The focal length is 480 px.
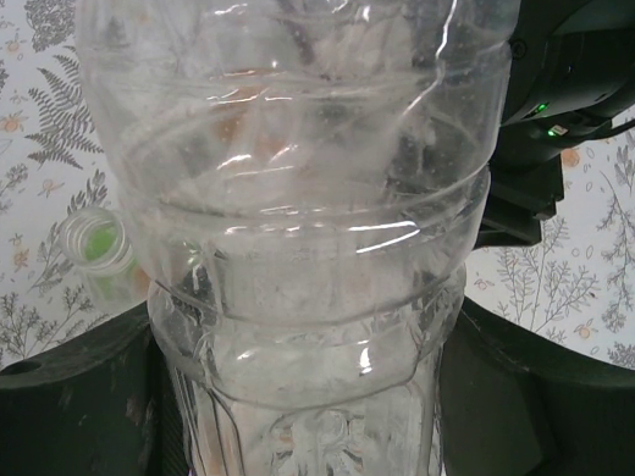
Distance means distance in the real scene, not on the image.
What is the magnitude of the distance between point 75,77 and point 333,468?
1.443 ft

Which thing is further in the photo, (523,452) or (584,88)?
(584,88)

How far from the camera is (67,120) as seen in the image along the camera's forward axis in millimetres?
406

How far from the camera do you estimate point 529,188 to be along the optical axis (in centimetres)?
26.5

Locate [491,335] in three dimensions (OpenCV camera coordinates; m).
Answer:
(0.033, 0.018, 0.092)

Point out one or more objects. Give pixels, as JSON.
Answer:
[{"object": "clear bottle", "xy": [303, 170]}]

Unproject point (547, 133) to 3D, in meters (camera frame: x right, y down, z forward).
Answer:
(0.110, -0.050, 0.228)

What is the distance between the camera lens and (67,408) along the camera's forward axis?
0.064 m

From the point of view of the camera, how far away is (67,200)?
1.273 feet

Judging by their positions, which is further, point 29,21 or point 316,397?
point 29,21

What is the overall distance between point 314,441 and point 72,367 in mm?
40

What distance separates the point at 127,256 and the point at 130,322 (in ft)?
0.476

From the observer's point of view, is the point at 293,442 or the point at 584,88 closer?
the point at 293,442

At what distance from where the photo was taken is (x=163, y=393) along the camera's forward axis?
103 millimetres

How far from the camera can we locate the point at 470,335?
0.305 ft

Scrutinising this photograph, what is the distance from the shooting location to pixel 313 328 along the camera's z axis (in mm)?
79

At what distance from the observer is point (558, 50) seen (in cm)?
13.9

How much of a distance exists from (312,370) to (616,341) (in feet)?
1.226
